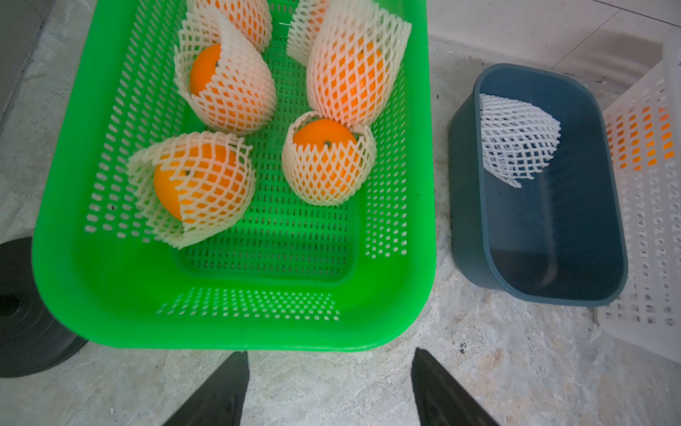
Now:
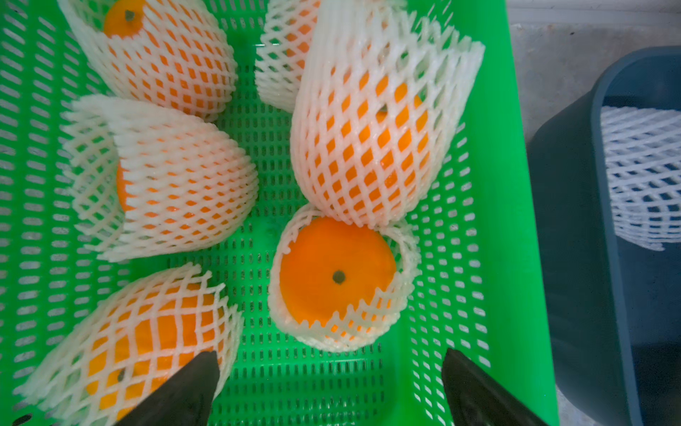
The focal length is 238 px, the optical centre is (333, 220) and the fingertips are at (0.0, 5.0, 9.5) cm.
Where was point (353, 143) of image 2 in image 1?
[345, 69]
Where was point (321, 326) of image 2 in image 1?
[317, 151]
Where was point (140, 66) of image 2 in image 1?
[224, 2]
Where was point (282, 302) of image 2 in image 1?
[293, 143]
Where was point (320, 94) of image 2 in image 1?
[328, 43]
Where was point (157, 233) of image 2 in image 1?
[220, 98]
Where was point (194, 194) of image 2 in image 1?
[244, 84]
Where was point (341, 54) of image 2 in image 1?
[341, 24]
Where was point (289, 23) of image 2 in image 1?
[313, 5]
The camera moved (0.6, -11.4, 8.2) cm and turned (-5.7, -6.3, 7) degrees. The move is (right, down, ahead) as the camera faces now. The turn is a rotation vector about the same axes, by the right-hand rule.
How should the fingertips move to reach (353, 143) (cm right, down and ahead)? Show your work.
Same point in image 1: (345, 69)
Lens distortion: small, but non-square pixels can throw off triangulation
Depth ≈ 10.5 cm
Right of the camera ≈ 0.9 cm
Down from the camera ≈ -3.1 cm
From the fingertips = (right, down, depth) - fingertips = (0.9, -3.1, 10.5) - (0.0, 5.0, 9.5) = (0.9, -8.1, 1.0) cm
Between the fingers? no
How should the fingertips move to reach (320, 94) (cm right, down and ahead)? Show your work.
Same point in image 1: (328, 43)
Lens distortion: small, but non-square pixels can throw off triangulation
Depth ≈ 10.4 cm
Right of the camera ≈ -0.6 cm
Down from the camera ≈ -5.1 cm
From the fingertips = (right, down, depth) - fingertips = (-0.6, -5.1, 10.4) - (0.0, 5.0, 9.5) = (-0.6, -10.1, 0.9) cm
Between the fingers? no
